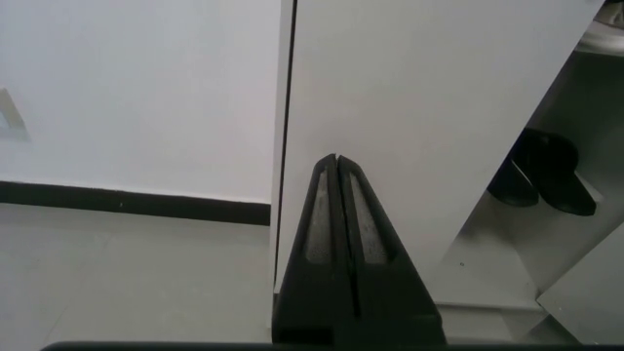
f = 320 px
[request] How far is the black slippers at (546, 175) from me, looking through this camera in centimeters? Roughly is fine. Leave out the unit.
[reply] 44
[request] Find the distance between the floor at (128, 263) and the camera. (Unit: centimeters) Roughly is fine. Leave out the unit.
[reply] 62
[request] Roughly how far is the spot at (200, 260) from the floor at (128, 263) in the actual scene in centimeters? Roughly is fine. Leave out the unit.
[reply] 14
[request] Is the spot at (225, 298) farther from the camera than the spot at (610, 97), or is it the other way around?
[reply] spot at (225, 298)
